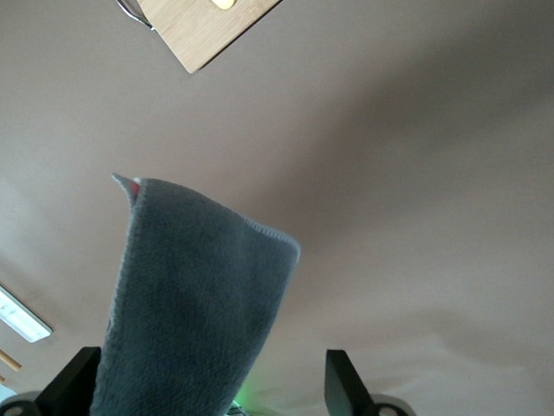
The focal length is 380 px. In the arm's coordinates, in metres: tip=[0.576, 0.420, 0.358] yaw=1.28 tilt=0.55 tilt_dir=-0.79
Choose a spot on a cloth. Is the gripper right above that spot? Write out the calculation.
Cloth: at (191, 316)
Going straight down, the gripper lands at: (220, 349)
Gap right in the image ≈ -0.014 m
Gap up in the image ≈ 0.013 m
Image right, in the arm's axes = (cos(yaw), sin(yaw)) = (cos(1.28), sin(1.28)) = (0.287, 0.958)
Image up, in the arm's axes = (-sin(yaw), cos(yaw)) = (-0.958, 0.287)
Move = gap right × image right + gap up × image up = -0.014 × (0.287, 0.958) + 0.013 × (-0.958, 0.287) = (-0.016, -0.010) m
Target = tip + move = (0.576, 0.420) + (-0.016, -0.010) = (0.560, 0.410) m
Length of the move = √((-0.016)² + (-0.010)²) = 0.019 m
Lined up (within 0.02 m)? 0.019 < 0.02, so yes
